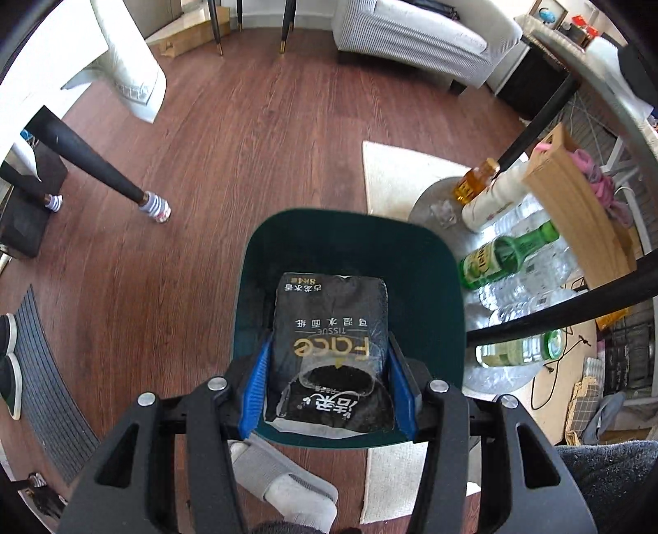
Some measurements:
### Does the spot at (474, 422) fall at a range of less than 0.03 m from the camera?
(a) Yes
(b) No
b

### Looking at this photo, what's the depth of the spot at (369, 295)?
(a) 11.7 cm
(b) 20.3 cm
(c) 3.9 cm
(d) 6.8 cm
a

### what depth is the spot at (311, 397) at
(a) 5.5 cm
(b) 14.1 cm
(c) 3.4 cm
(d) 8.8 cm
d

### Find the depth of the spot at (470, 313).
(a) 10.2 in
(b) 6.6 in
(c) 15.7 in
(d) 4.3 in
c

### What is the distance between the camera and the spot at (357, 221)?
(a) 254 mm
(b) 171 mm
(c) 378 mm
a

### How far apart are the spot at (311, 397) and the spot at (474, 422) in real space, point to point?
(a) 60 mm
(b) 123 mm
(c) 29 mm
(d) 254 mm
a

